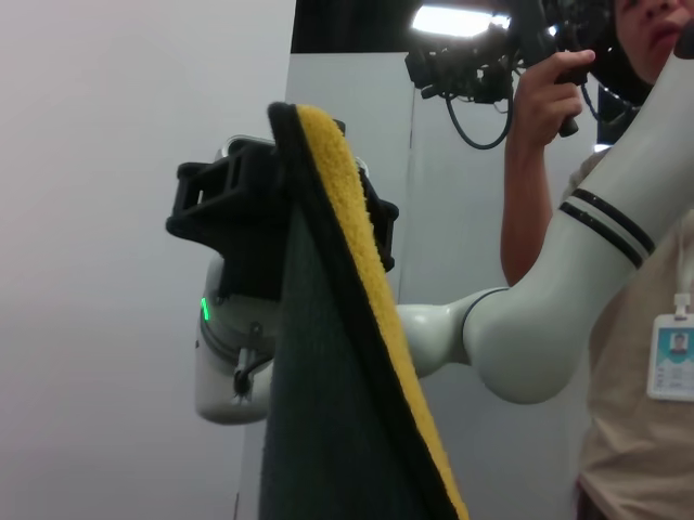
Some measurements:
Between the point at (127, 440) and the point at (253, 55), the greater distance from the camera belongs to the point at (253, 55).
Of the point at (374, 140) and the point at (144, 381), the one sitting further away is the point at (374, 140).
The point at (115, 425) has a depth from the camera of 75.4 centimeters.
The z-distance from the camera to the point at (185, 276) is 80.5 centimeters.
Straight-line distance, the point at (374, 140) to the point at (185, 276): 72.6 centimeters.
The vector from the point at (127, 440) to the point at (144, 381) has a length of 6.7 centimeters.
